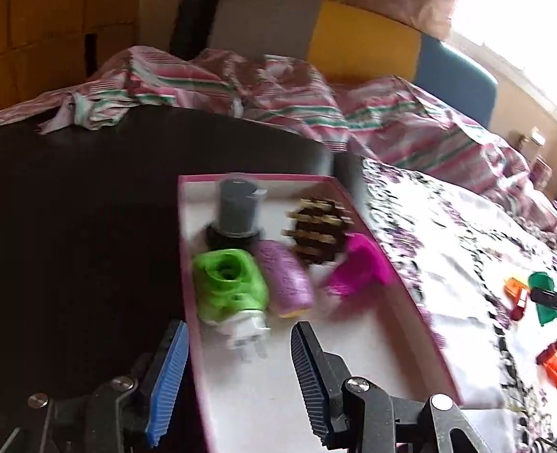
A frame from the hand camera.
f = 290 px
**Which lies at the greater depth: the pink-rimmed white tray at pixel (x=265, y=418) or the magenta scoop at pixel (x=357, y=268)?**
the magenta scoop

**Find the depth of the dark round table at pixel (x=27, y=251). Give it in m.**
around 0.221 meters

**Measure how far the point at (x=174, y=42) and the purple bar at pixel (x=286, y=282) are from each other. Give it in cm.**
around 119.1 centimeters

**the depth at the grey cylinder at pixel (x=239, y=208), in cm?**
around 24.8 centimeters

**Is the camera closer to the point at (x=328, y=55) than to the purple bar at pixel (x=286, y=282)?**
no

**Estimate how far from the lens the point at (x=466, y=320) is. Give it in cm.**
around 28.4 centimeters

